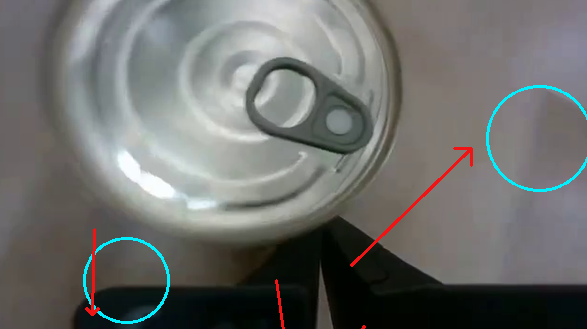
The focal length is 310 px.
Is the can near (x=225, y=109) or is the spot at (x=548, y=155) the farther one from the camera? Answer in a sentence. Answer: That's the spot at (x=548, y=155).
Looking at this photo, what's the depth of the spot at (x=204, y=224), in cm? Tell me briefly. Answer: About 10.6 cm from the camera.
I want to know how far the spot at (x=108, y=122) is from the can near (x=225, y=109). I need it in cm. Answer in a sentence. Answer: They're about 4.1 cm apart.
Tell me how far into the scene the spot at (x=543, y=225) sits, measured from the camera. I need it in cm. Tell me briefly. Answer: Estimated at 12.9 cm.
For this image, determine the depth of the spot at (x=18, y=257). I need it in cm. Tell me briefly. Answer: Looks like 9.3 cm.
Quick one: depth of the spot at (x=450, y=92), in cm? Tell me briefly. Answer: Approximately 13.5 cm.
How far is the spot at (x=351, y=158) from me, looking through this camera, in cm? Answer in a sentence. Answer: The spot at (x=351, y=158) sits about 11.8 cm away.
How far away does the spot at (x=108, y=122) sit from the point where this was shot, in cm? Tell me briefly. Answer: Looks like 10.7 cm.
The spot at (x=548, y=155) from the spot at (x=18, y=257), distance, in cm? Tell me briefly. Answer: ~20.9 cm
